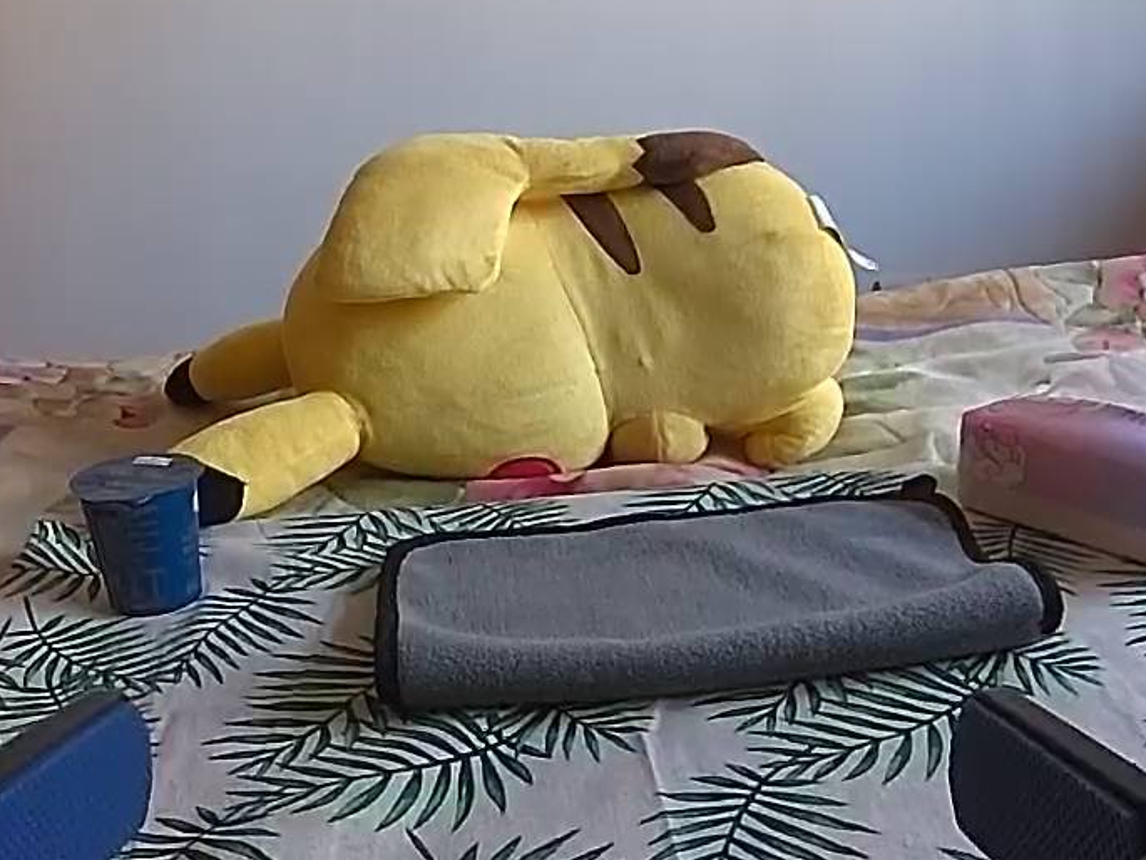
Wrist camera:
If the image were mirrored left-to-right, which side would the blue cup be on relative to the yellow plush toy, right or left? right
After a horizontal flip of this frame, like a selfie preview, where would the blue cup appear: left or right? right
